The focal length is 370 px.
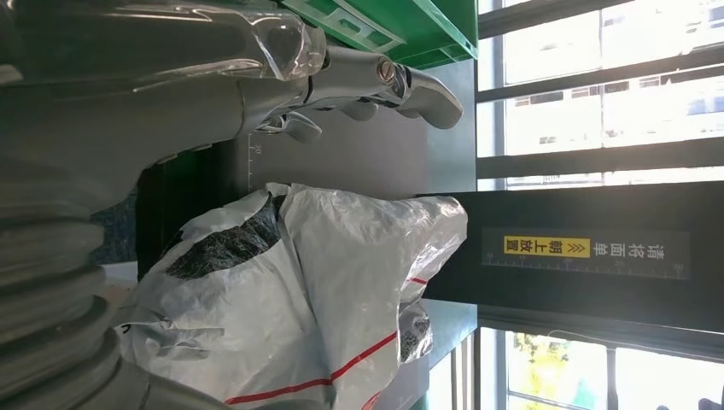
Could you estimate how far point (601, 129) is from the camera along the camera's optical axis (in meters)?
2.692

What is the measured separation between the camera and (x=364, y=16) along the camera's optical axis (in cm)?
36.5

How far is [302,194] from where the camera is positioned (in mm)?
231

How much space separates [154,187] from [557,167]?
3.046m

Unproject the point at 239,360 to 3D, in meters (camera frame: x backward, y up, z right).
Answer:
(-0.174, -0.073, -0.059)

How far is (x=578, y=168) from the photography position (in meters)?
2.713

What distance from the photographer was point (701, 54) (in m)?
2.334

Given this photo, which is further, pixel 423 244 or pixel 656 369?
pixel 656 369

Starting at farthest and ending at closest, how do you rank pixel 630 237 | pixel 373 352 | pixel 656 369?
pixel 656 369, pixel 630 237, pixel 373 352

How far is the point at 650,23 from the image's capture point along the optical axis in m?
2.481

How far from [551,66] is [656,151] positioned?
3.214 ft

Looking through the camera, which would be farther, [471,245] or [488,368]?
[488,368]

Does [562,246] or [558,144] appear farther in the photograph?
[558,144]

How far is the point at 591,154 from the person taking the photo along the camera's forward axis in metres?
2.649

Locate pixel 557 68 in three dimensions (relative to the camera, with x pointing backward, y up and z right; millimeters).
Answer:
(-2825, 1082, 1496)

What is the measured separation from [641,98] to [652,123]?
19.3 cm

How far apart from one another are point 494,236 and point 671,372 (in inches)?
93.55

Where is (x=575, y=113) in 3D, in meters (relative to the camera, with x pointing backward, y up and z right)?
(-2.790, 0.729, 1.614)

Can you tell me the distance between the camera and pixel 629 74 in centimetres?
256.5

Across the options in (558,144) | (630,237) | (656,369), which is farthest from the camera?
(558,144)

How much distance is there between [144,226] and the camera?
0.232 metres

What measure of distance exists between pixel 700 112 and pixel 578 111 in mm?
701

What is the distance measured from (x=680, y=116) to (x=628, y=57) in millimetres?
531
